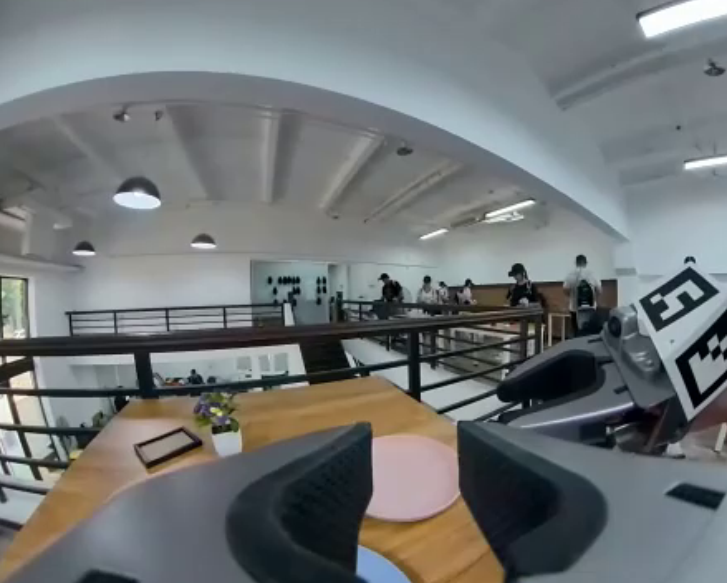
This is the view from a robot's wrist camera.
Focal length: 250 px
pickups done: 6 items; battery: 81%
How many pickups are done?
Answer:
6 items
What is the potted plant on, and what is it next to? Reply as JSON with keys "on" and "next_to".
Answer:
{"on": "wooden table", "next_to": "dark rectangular frame"}
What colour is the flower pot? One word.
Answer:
White
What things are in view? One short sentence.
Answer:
A wooden table with plates, a potted plant and a dark frame, plus railings, lamps, people and gripper parts.
please estimate depth for the point at 426,191
Answer:
5.12 m
Measure the straight-line distance from the pink plate seen at 411,476 to the point at 509,151.
Answer:
2.12 m
Quick one: the point at 380,353 nearer the lens than the pink plate seen at 411,476?
Answer:
Nope
